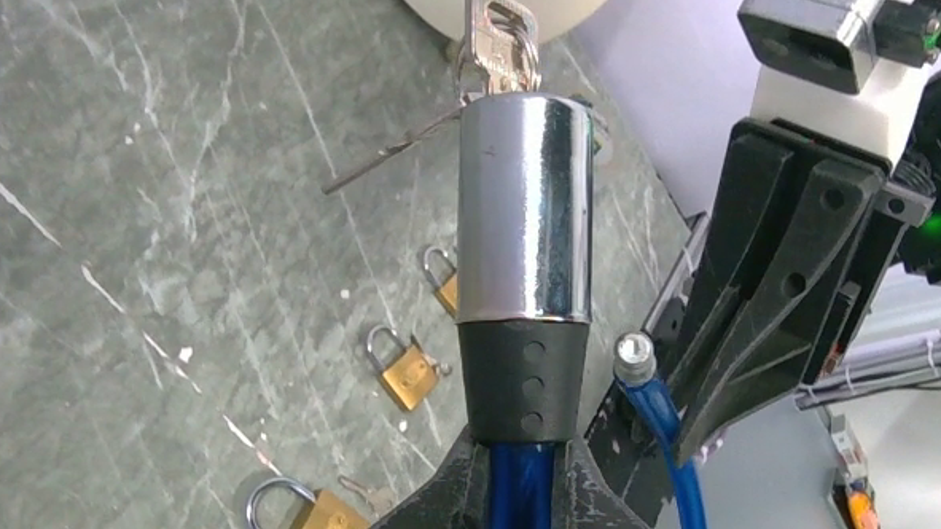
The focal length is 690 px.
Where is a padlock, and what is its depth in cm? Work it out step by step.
Location: (409, 376)
Opposite edges: (372, 329), (426, 396)
Apparent span = √((426 - 372)² + (396 - 329)²) = 86 px
Real span ≈ 5.8 cm
Distance = focal length · real span / apparent span = 690 · 5.8 / 86 = 46.5 cm
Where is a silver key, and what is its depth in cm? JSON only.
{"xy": [499, 54], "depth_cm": 13.2}
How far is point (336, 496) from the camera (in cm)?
41.1
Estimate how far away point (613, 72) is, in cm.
83.9
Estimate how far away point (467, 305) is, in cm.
12.4
